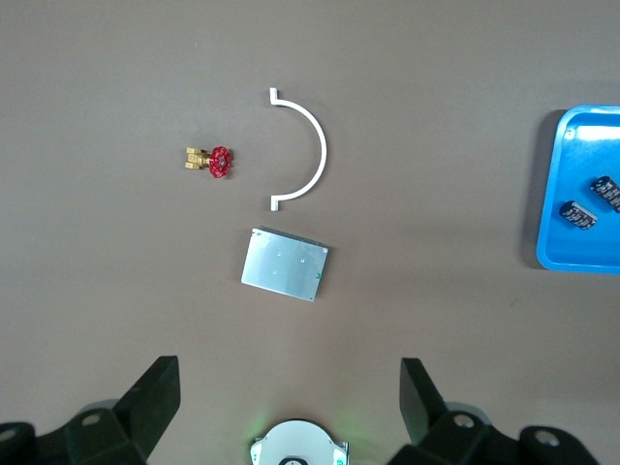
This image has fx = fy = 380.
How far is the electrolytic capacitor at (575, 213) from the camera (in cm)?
59.7
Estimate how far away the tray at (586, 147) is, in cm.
60.8
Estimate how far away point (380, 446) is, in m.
0.738
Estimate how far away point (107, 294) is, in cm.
70.6
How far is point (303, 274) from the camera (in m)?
0.637
